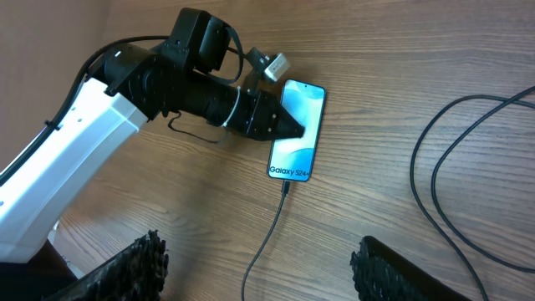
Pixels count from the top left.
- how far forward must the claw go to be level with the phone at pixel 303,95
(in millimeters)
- Approximately 379 millimeters
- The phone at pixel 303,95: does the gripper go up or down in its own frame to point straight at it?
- Down
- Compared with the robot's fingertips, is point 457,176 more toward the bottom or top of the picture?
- Top
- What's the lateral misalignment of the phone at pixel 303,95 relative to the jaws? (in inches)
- Right: 2.4 inches
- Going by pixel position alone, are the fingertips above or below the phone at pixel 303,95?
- Below
